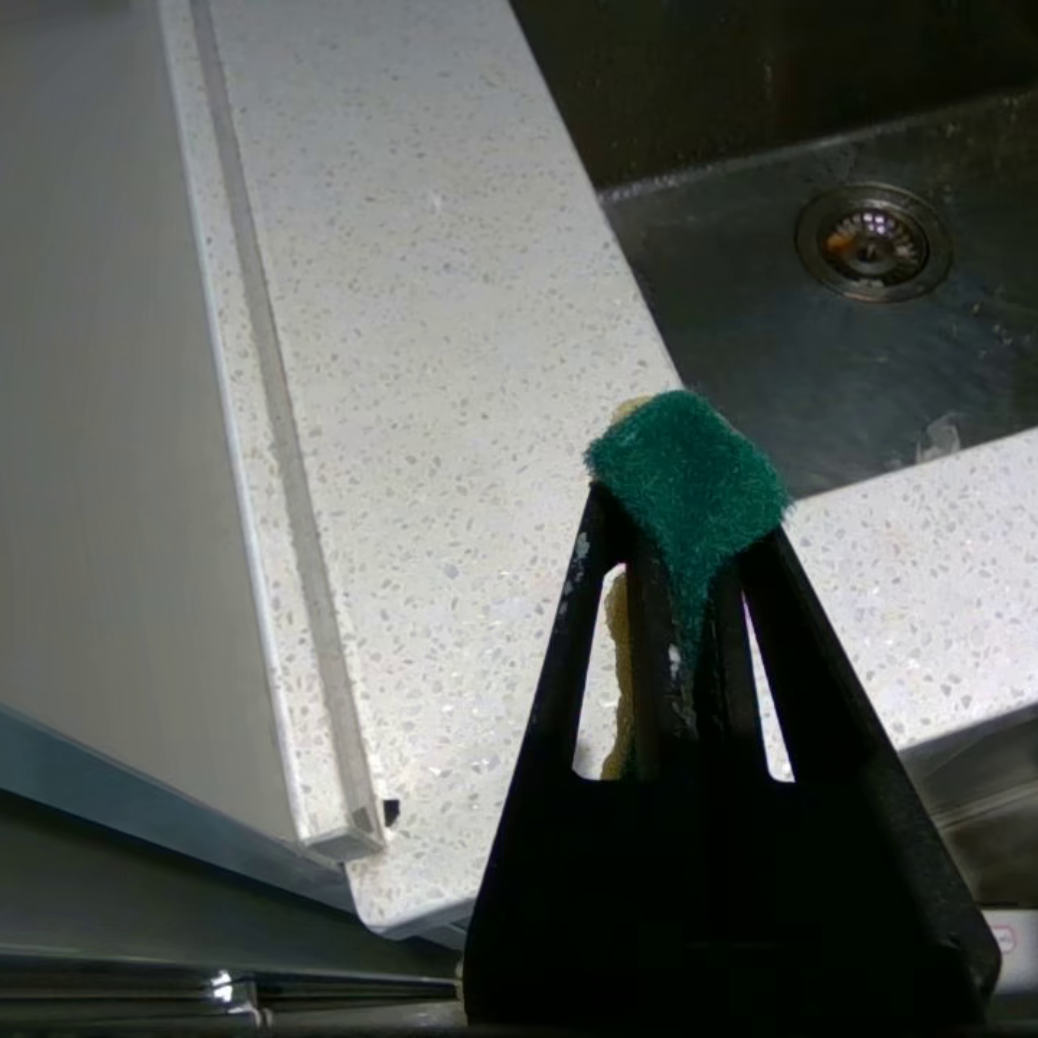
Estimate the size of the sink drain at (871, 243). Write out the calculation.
True size ≈ 11.6 cm
Opposite edges: (797, 243), (949, 243)
Apparent size = 949 - 797 = 152 px
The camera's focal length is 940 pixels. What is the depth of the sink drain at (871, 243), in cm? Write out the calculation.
Distance from the camera = focal length · true size / apparent size = 940 · 11.6 / 152 = 71.7 cm
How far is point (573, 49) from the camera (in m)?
0.628
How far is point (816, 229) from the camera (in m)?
0.722
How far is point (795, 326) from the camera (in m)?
0.680
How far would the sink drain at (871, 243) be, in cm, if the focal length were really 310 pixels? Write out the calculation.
Distance from the camera = focal length · true size / apparent size = 310 · 11.6 / 152 = 23.7 cm
